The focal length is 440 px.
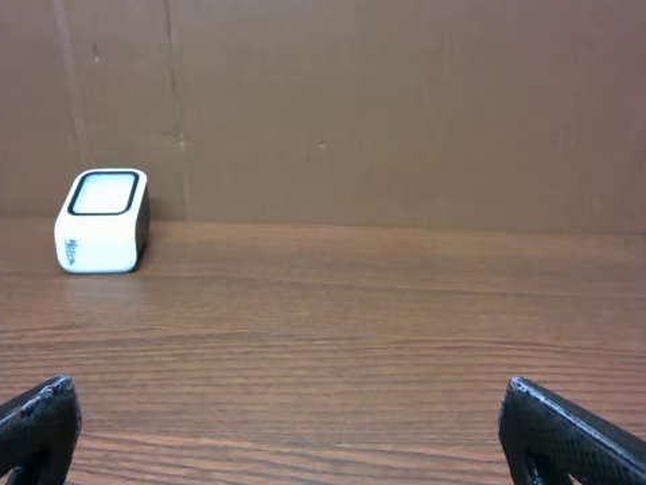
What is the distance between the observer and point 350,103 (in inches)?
22.50

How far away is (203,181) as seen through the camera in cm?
61.2

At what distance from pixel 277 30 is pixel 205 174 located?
0.699 feet

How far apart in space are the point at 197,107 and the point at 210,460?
44.1 centimetres

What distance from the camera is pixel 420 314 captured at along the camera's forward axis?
17.72 inches

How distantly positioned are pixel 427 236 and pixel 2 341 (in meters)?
0.511

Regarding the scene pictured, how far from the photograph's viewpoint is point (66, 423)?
0.283ft

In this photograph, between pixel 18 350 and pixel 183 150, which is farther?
pixel 183 150

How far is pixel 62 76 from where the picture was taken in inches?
21.41

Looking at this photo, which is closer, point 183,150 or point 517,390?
point 517,390

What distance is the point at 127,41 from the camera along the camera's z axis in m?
0.529

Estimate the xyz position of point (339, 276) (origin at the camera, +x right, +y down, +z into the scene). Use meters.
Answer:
(0.018, 0.039, 0.508)

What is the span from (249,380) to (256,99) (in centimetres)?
37.0

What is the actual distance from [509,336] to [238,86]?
427 mm

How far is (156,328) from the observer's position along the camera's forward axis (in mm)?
404

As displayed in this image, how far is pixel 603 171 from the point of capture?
62.2 centimetres

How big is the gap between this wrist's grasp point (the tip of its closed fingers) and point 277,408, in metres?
0.250

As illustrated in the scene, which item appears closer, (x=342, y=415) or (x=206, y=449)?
(x=206, y=449)

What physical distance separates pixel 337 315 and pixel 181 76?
367 millimetres

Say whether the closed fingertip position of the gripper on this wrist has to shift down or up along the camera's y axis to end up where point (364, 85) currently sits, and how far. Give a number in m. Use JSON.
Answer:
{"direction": "up", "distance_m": 0.235}

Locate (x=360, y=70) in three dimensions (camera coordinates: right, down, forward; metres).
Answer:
(0.046, -0.217, 0.555)

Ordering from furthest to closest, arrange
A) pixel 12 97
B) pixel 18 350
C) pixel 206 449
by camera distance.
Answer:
pixel 12 97
pixel 18 350
pixel 206 449

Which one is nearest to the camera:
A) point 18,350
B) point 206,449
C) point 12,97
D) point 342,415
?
point 206,449

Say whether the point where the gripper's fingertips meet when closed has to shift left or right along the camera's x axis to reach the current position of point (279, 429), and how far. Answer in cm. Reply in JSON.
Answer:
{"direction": "left", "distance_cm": 2.3}

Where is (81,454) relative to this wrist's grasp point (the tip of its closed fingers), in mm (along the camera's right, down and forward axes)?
(-153, 107, 183)

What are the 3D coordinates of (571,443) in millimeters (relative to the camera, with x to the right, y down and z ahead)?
(41, 33, 76)

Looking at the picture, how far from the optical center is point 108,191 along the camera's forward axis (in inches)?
19.83
